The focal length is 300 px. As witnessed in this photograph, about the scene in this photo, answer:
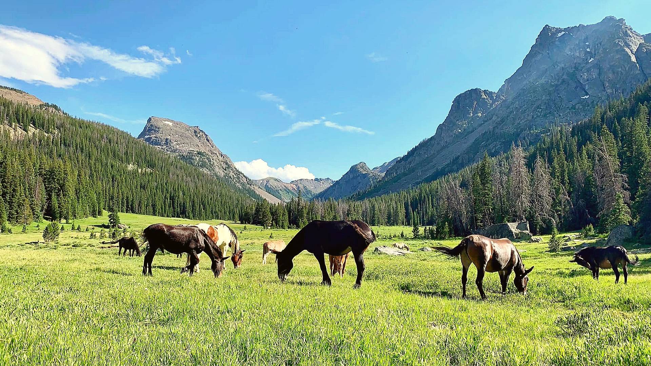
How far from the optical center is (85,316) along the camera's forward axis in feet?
18.6

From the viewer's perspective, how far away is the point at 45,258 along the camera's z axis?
1891cm

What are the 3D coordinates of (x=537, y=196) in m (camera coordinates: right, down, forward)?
(46.64, 3.02, 65.44)

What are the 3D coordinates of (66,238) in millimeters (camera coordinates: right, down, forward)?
(-44884, 9658, 51438)

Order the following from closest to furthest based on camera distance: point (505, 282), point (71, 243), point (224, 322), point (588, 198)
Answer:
1. point (224, 322)
2. point (505, 282)
3. point (71, 243)
4. point (588, 198)

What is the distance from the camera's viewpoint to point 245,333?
5.02 m

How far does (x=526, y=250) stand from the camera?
35.3 m

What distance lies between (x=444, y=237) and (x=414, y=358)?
2913 inches

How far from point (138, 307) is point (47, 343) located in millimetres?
2495

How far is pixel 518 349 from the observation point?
4.82 metres

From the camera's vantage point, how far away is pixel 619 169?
240ft

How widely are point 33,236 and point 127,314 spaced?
65.7 metres

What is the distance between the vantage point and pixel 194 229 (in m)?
14.3

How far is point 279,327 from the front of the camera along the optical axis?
5.50m

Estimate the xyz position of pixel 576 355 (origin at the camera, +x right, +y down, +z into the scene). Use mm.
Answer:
(3828, 2631, 4523)

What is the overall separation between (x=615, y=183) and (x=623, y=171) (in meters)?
28.9

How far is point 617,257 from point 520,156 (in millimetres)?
61139

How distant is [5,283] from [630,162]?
97.7 metres

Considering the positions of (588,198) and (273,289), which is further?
(588,198)

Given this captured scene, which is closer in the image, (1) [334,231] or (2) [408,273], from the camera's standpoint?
(1) [334,231]

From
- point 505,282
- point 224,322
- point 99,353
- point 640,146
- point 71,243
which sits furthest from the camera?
point 640,146

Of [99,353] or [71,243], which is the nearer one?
[99,353]

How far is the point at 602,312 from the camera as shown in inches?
313
